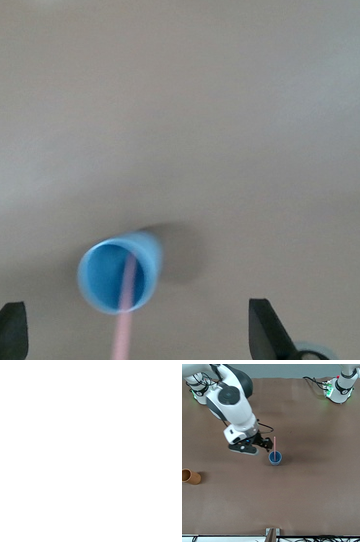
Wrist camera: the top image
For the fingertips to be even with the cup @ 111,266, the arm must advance 29 centimetres.
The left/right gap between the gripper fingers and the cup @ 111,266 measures 5 centimetres to the left.
